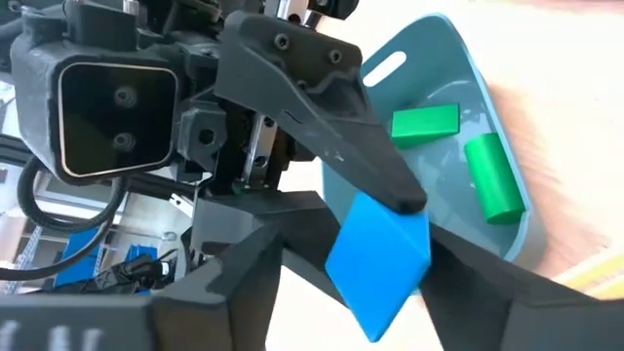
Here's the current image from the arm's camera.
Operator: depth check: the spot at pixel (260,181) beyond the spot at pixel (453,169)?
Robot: nope
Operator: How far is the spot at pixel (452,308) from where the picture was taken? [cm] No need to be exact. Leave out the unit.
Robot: 8
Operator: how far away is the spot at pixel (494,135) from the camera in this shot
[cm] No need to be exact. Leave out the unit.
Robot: 23
